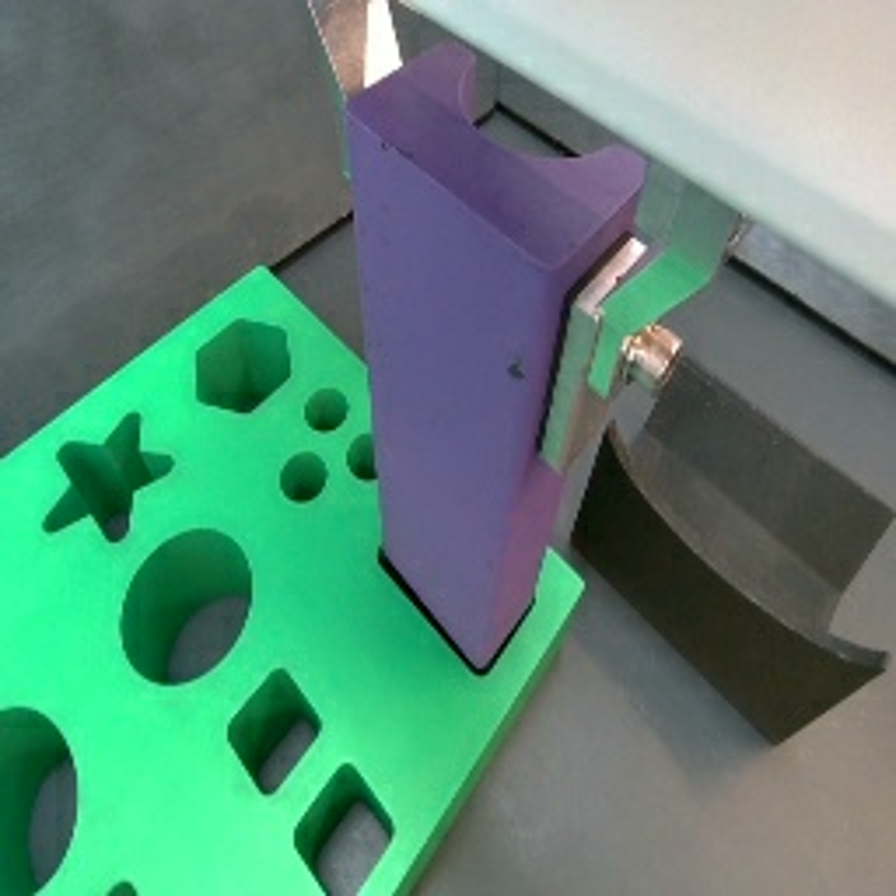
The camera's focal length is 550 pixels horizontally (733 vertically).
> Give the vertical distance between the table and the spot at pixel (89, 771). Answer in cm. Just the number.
5.0
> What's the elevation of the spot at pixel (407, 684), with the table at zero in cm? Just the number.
4.9
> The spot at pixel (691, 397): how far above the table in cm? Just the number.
2.6
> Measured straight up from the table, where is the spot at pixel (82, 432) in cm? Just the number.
4.9
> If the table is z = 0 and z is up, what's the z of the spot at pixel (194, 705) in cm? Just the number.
5.0
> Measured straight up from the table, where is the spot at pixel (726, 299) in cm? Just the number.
0.0
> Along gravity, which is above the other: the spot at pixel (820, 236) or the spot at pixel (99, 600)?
spot at pixel (820, 236)
